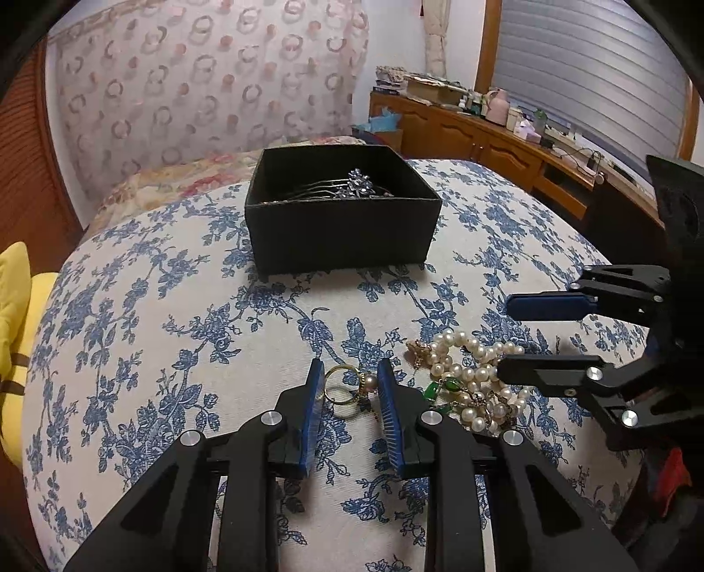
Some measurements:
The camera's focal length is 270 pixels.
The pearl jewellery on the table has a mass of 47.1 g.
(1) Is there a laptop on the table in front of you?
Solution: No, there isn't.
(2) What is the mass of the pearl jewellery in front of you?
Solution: The pearl jewellery has a mass of 47.1 g.
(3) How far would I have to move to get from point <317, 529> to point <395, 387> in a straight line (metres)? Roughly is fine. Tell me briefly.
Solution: Just about 0.08 m.
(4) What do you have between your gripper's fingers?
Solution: A ring.
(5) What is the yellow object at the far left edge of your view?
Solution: It looks like a yellow cushion.
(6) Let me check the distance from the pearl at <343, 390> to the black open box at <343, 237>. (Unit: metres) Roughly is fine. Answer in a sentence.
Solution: It comes to 0.10 m.
